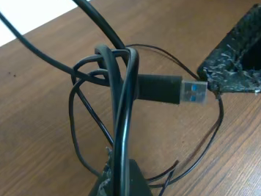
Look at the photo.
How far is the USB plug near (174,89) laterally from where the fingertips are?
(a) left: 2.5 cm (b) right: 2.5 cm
b
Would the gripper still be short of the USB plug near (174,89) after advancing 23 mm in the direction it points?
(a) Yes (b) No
a
